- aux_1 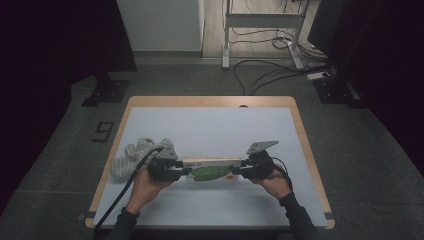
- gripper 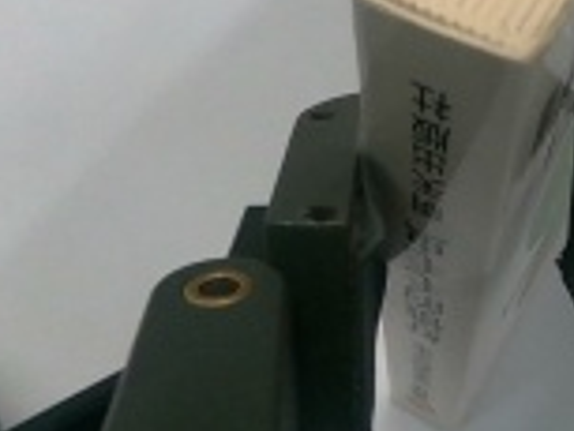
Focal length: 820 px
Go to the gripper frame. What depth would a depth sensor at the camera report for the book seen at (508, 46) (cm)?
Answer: 6.9
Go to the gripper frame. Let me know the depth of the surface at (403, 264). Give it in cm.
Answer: 10.7
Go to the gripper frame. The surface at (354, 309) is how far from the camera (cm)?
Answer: 8.1
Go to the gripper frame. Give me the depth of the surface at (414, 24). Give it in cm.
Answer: 7.1
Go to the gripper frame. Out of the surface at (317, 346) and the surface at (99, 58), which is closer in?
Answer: surface at (317, 346)
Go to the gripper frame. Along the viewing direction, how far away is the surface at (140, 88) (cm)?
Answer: 21.4
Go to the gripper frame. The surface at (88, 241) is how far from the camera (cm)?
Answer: 19.7
